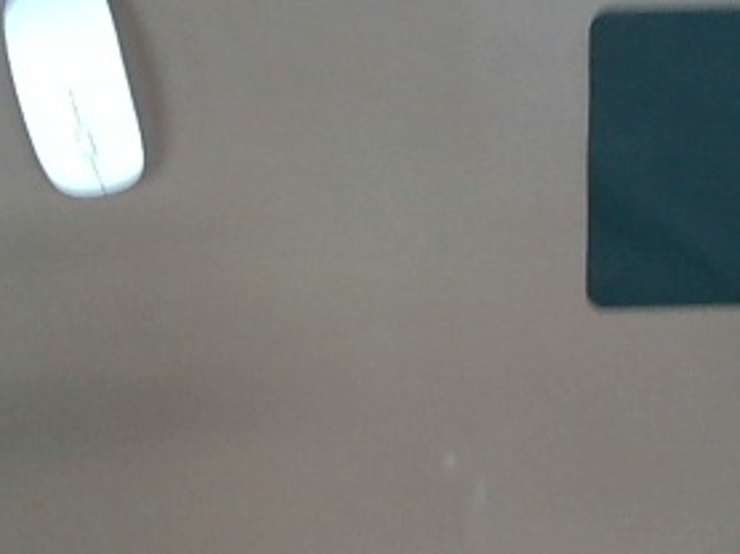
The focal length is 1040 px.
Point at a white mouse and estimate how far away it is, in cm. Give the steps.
Position in the image: (57, 19)
Edge pixels: (18, 99), (127, 72)
Apparent span = √((127 - 18)² + (99 - 72)²) = 112 px
Actual span ≈ 6.1 cm
Depth = focal length · actual span / apparent span = 1040 · 6.1 / 112 = 56.6 cm
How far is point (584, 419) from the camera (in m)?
0.584
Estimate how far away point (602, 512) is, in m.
0.595
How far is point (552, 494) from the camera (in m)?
0.594
